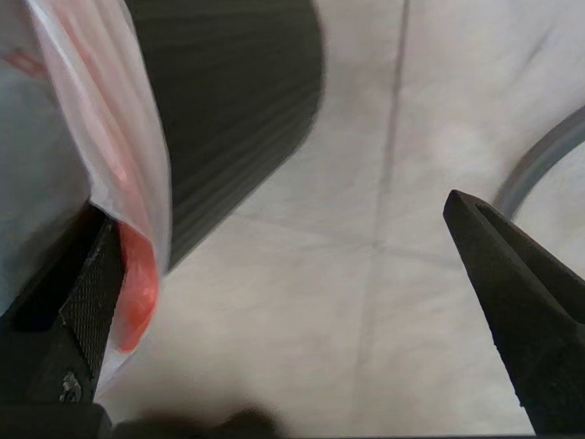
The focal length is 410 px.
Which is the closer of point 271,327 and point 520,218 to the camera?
point 520,218

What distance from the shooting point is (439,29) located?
0.24m

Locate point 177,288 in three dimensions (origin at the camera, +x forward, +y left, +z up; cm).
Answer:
(47.6, 13.8, -8.2)

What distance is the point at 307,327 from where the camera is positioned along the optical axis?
409 millimetres

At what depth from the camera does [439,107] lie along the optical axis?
0.27 metres

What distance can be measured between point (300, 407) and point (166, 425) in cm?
26.5

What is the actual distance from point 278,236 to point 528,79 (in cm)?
22.1

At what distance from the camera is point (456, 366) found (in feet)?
1.17

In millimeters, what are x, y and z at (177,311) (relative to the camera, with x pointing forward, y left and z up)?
(493, 142, -113)

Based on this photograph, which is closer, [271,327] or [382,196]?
[382,196]

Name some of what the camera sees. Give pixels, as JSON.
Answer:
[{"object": "black bin wall", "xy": [232, 82]}]

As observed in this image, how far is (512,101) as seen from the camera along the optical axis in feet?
0.81

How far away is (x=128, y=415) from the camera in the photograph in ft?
2.25

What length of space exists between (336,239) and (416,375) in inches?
5.77

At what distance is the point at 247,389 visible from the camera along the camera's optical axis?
0.50 meters

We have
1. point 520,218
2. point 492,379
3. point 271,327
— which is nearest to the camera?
point 520,218

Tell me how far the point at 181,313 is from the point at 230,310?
0.266ft

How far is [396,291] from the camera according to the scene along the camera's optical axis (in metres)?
0.35
